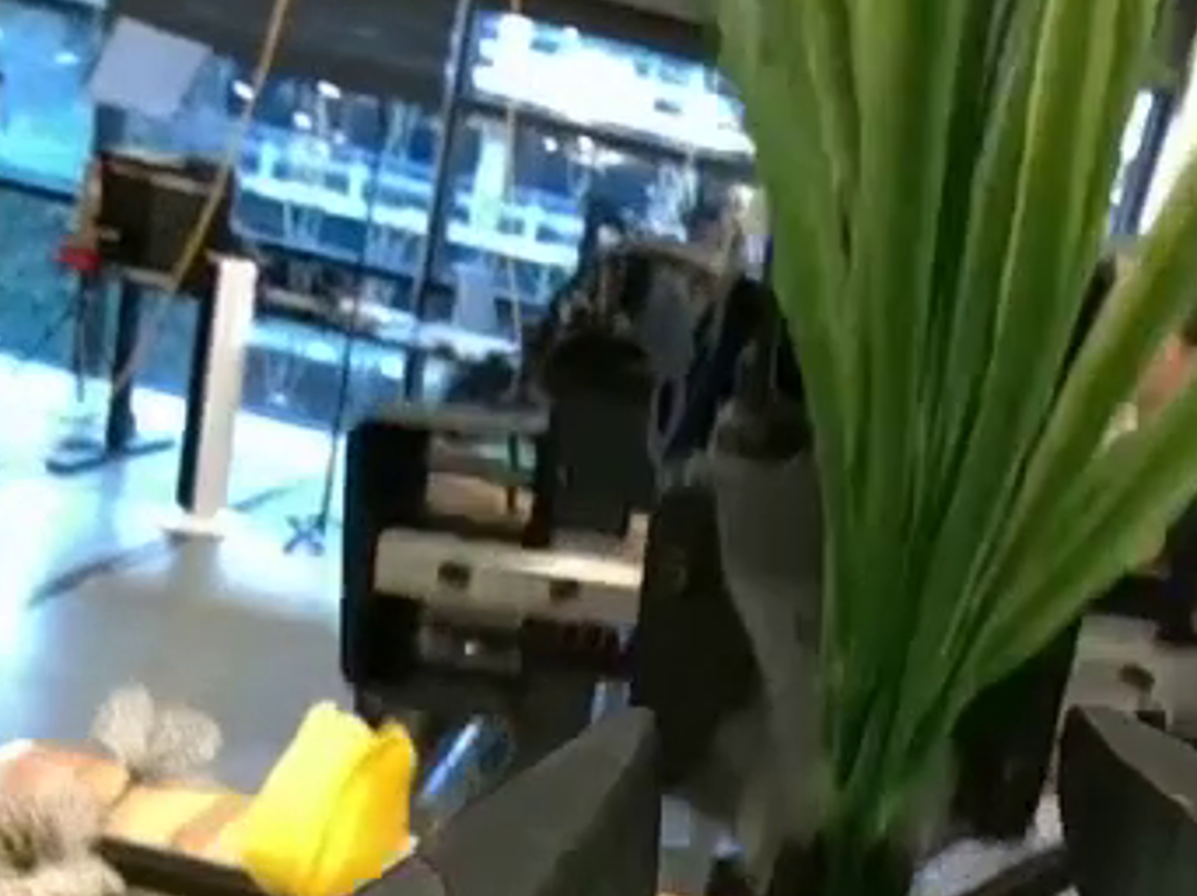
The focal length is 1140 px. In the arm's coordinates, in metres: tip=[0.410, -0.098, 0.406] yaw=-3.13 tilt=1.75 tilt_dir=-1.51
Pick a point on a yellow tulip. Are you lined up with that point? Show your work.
Yellow tulip: pixel (330, 813)
Spot straight below the gripper: (862, 765)
Offset right in the image ≈ -0.088 m
Offset up in the image ≈ 0.138 m, ignoring height (the point only appears below the landing spot because of the viewpoint)
Image right, in the arm's axes = (cos(yaw), sin(yaw)) = (cos(-3.13), sin(-3.13)) = (-1.000, -0.012)
Image up, in the arm's axes = (-sin(yaw), cos(yaw)) = (0.012, -1.000)
Move = offset right × image right + offset up × image up = -0.088 × (-1.000, -0.012) + 0.138 × (0.012, -1.000) = (0.090, -0.137) m
Target = tip + move = (0.410, -0.098) + (0.090, -0.137) = (0.500, -0.235) m
Length of the move = √(0.090² + (-0.137)²) = 0.164 m
Lined up (within 0.02 m)? 0.164 ≥ 0.02, so no
